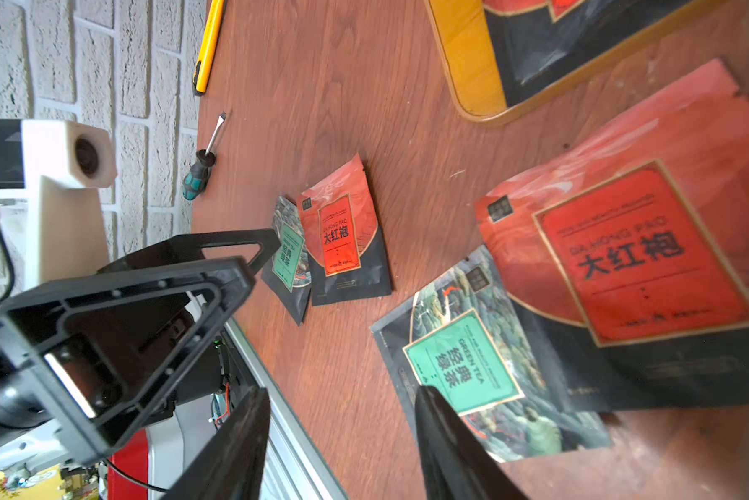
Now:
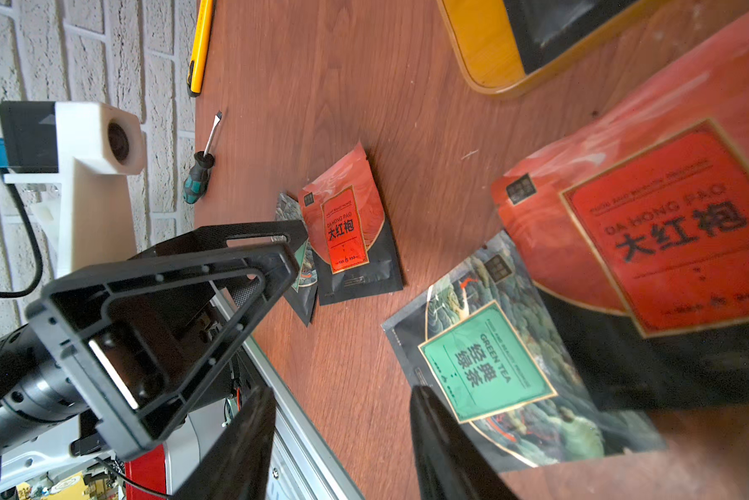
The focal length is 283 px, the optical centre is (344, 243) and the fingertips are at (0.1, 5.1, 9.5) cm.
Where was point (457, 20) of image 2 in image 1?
[451, 52]
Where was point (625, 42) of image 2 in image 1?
[592, 87]
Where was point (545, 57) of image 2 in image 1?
[525, 94]
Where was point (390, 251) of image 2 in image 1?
[381, 258]
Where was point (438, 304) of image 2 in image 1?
[422, 310]
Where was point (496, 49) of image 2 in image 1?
[483, 82]
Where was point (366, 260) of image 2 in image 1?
[358, 265]
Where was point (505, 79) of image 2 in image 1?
[490, 109]
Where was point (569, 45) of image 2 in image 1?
[545, 85]
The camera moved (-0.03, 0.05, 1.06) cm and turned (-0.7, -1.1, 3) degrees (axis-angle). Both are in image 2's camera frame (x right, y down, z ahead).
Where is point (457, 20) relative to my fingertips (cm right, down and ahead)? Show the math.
Match in image 1: (451, 52)
Lens distortion: small
With the camera's turn undone = (451, 52) rotated by (0.7, 1.1, -3) degrees = (448, 40)
Parallax in y = 40 − 20 = 20 px
Pixels from centre = 40 − 243 = -203 px
Depth = (focal length × move down − pixels from centre × move ahead) ÷ parallax = (283 × 0.05 − (-203) × 1.06) ÷ 20 = (14.15 − (-215.18)) ÷ 20 = 229.33 ÷ 20 = 11.5 cm
Right of the camera ≈ 4.6 cm
Down from the camera ≈ -8.5 cm
From the fingertips = (right, down, depth) − fingertips = (4.6, -8.5, 11.5) − (0.1, 5.1, 9.5) = (4.5, -13.6, 2.0) cm
If I closed now, would that point be between the fingertips? no
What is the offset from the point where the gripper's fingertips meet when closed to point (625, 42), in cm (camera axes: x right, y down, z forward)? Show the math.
Match in image 1: (592, 87)
Lens distortion: small
With the camera's turn undone = (592, 87) rotated by (0.7, 1.1, -3) degrees = (595, 66)
Parallax in x = 595 − 625 = -30 px
Pixels from centre = 595 − 344 = 251 px
Depth = (focal length × move right − pixels from centre × move ahead) ÷ parallax = (283 × (-0.03) − 251 × 1.06) ÷ (-30) = (-8.49 − 266.06) ÷ (-30) = -274.55 ÷ (-30) = 9.2 cm
Right of the camera ≈ 9.3 cm
Down from the camera ≈ -6.1 cm
From the fingertips = (right, down, depth) − fingertips = (9.3, -6.1, 9.2) − (0.1, 5.1, 9.5) = (9.2, -11.2, -0.3) cm
If I closed now, would that point be between the fingertips? no
